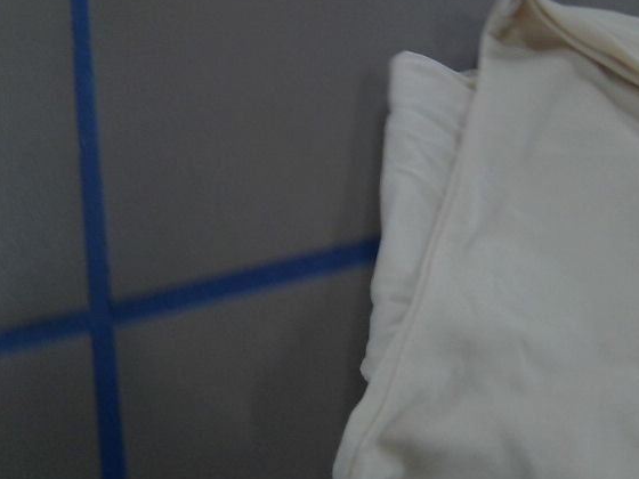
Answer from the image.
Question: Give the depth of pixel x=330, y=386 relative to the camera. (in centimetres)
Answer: Maybe 20.1 cm.

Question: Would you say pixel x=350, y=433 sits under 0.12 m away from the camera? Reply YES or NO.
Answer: NO

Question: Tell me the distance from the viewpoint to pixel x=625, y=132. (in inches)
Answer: It's 8.8 in away.

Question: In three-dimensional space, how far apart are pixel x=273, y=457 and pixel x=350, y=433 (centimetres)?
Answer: Looks like 3.5 cm.

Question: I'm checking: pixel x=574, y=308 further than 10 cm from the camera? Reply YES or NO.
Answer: YES

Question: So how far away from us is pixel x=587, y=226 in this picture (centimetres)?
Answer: Estimated at 21.2 cm.

